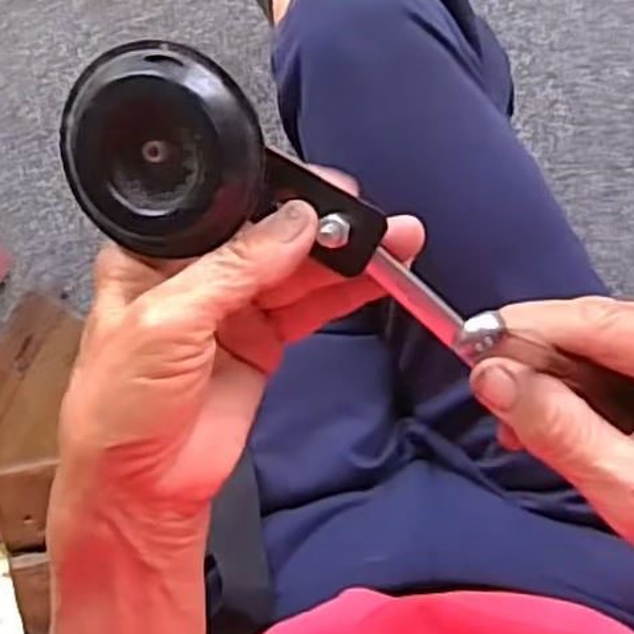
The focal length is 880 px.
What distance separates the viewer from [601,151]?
1013 millimetres

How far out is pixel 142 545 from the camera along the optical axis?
0.296 meters

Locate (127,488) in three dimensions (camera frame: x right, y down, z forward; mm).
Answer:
(-61, 54, 281)

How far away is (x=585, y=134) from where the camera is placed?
101.3 cm

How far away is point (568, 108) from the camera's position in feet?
3.330

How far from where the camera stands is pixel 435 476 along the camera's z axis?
1.633 feet

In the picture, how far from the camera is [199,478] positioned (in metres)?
0.294

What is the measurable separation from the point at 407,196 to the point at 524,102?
607 millimetres

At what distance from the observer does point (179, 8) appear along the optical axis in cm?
99.6

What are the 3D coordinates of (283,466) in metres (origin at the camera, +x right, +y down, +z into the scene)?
(-0.020, 0.079, 0.484)

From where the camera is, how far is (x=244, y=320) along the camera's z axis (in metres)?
0.318

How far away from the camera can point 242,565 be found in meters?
0.449

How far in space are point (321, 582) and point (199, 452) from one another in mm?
187

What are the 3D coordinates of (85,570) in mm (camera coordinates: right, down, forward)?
(-78, 84, 295)
